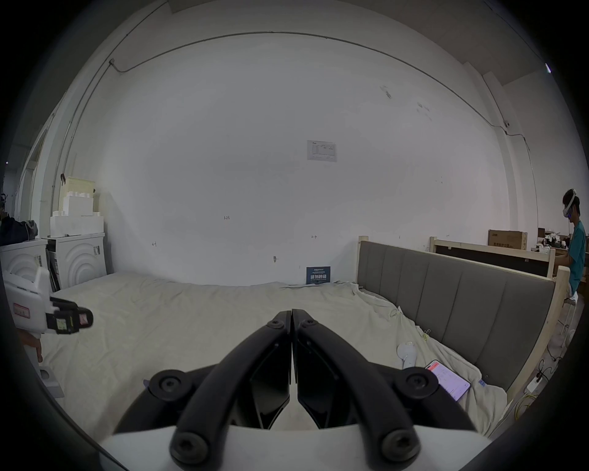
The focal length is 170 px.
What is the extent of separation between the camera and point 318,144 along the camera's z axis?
1.182m

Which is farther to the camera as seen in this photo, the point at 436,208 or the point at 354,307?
the point at 436,208

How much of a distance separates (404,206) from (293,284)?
112.0 cm

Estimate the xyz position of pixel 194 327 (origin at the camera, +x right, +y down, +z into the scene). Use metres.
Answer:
(-0.398, 0.363, 0.554)

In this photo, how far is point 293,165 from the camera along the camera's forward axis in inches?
46.25

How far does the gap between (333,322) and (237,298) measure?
53.8 cm

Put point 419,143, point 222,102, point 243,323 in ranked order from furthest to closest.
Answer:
point 419,143 > point 222,102 > point 243,323

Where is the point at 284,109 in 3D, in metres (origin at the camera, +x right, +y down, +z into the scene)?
(-0.078, -0.996, 1.133)

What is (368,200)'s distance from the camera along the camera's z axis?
4.101 ft

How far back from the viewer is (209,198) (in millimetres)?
1127

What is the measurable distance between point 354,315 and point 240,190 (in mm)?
1031

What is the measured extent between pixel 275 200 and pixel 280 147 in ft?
1.312

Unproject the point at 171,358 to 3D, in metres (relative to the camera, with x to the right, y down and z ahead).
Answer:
(-0.377, 0.377, 0.357)

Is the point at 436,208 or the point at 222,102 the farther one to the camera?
the point at 436,208

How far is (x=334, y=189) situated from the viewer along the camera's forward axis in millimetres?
1217

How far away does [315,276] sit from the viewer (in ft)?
4.057

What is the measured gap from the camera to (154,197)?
3.513 ft

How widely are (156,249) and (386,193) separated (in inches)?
74.58

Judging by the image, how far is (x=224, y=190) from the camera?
1.135 metres

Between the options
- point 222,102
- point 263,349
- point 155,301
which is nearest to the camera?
point 263,349

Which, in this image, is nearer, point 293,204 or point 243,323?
point 243,323

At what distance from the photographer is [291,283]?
1220 millimetres

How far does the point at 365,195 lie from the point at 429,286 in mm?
904
